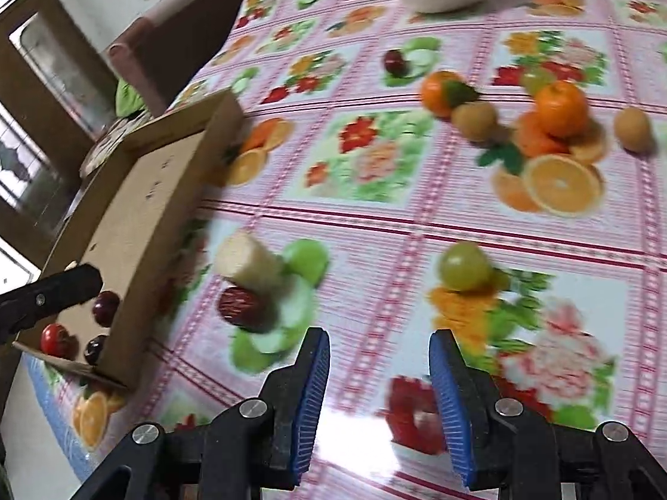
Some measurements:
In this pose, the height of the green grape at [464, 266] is 17 millimeters.
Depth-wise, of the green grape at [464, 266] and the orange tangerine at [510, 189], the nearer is the green grape.
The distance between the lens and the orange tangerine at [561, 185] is 181 millimeters.
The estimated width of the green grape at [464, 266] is 23 millimeters.
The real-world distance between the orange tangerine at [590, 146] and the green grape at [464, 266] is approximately 117 millimeters.
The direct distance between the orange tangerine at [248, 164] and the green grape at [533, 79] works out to 238 millimeters.
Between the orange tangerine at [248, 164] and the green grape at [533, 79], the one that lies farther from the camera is the orange tangerine.
